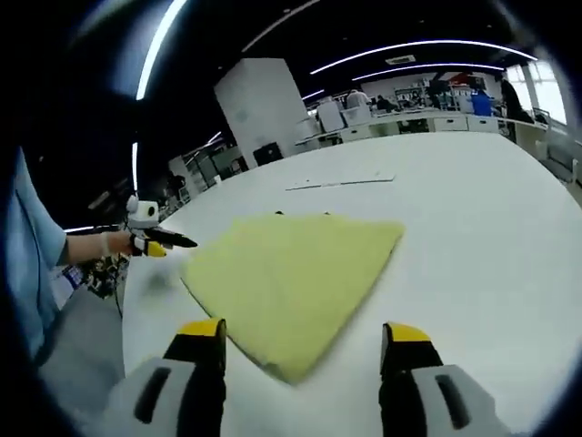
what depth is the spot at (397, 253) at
approximately 0.181 m

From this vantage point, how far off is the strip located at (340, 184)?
approximately 0.414 m

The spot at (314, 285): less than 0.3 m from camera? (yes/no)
yes

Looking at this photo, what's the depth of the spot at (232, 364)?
approximately 0.136 m

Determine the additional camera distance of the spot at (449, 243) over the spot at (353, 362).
approximately 0.048 m

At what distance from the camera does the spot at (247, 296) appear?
approximately 0.204 m

